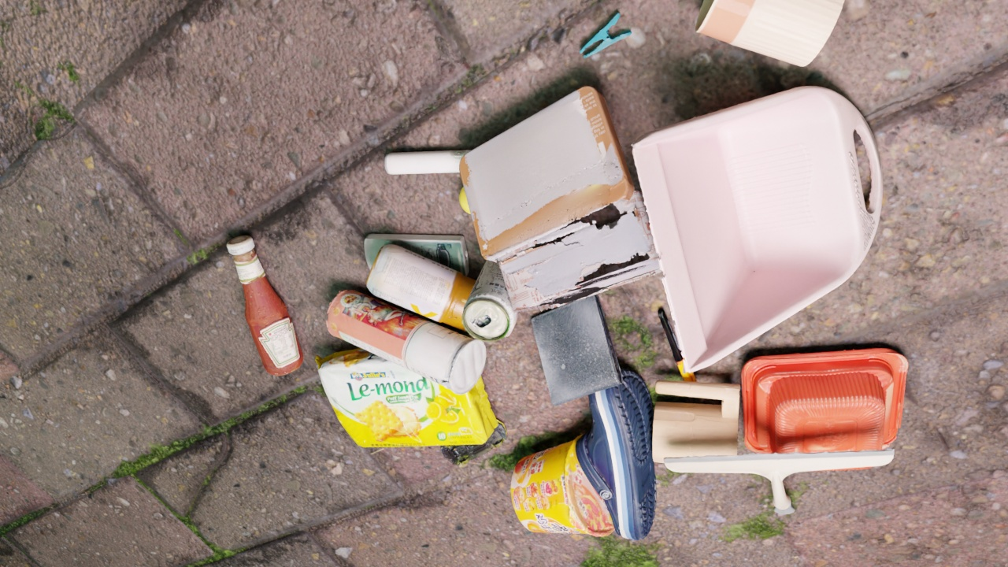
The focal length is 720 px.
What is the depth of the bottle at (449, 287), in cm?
89.6
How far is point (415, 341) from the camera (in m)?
0.890
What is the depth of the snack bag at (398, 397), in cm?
102.3
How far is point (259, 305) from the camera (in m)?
0.979
